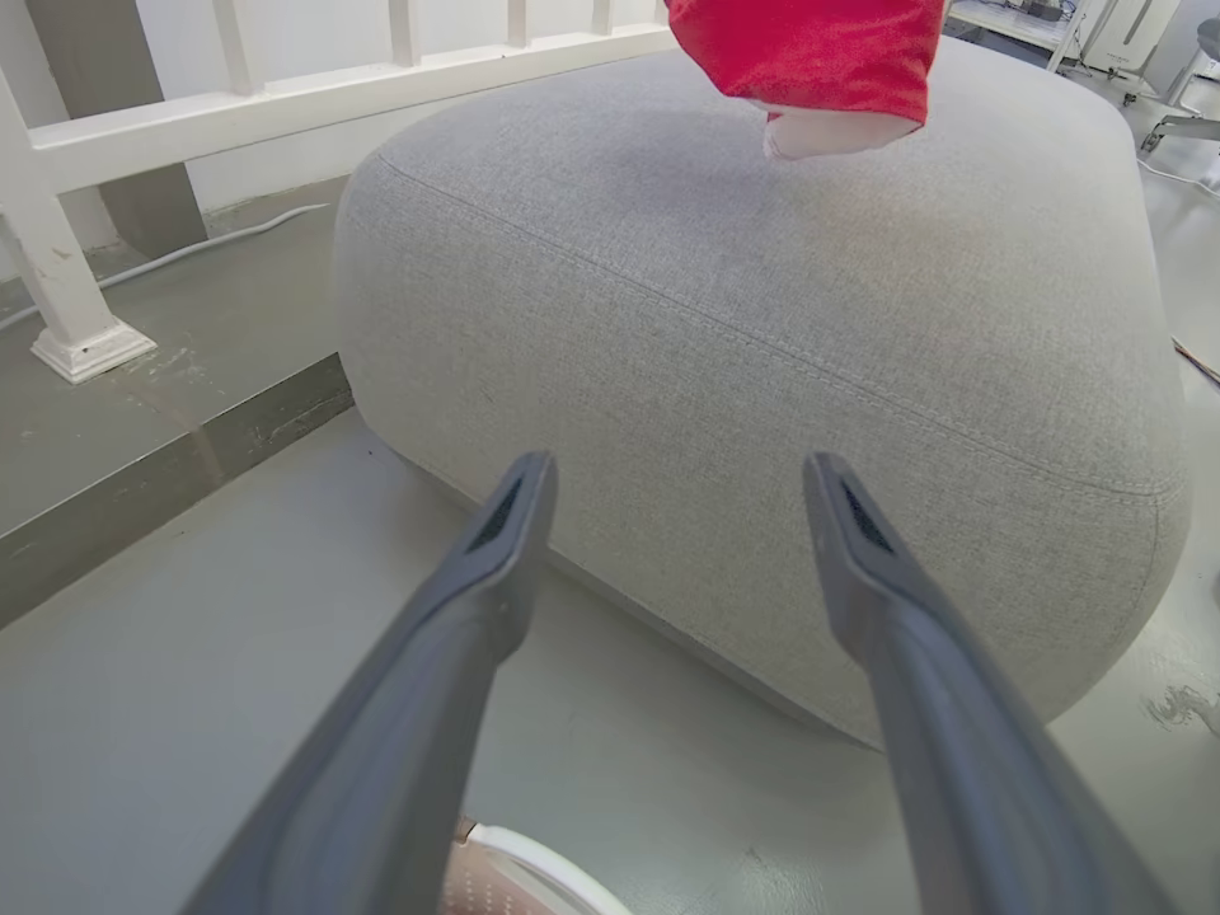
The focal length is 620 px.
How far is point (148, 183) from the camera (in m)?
0.655
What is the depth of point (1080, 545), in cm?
27.6
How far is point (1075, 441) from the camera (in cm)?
28.0
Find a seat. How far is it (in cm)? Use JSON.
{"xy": [761, 317], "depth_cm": 31.3}
